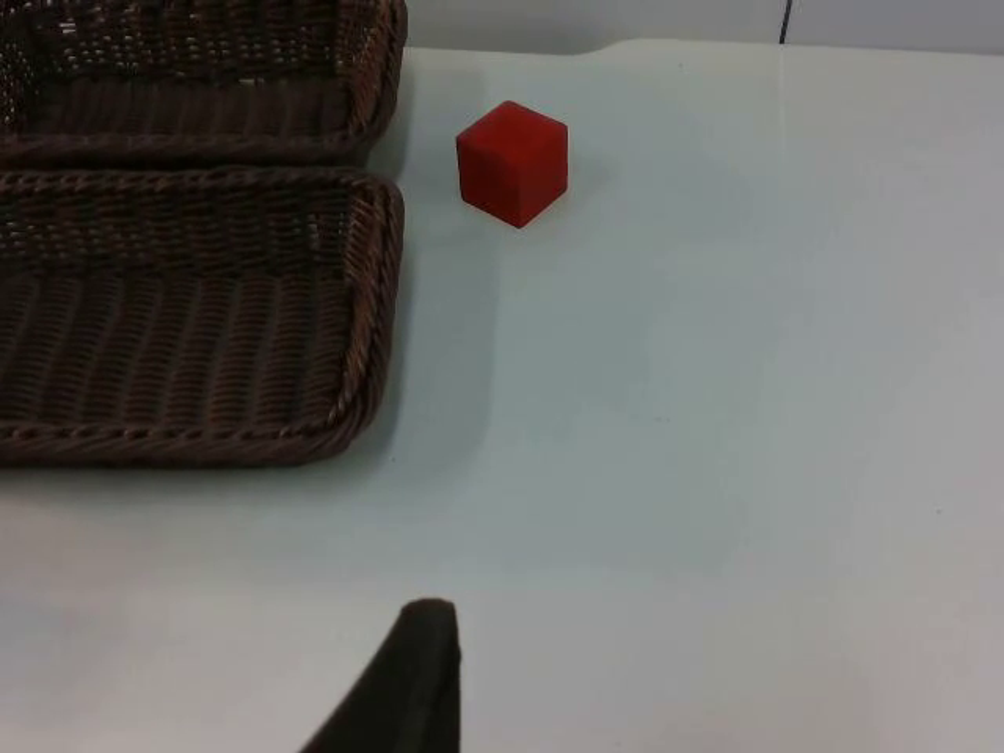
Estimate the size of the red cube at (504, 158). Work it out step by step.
Real size ≈ 8.0 cm
Edge pixels: (458, 135), (567, 189)
Size in pixels = √((567 - 458)² + (189 - 135)²) = 122 px
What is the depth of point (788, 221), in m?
0.589
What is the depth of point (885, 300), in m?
0.542
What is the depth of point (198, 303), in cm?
54.2
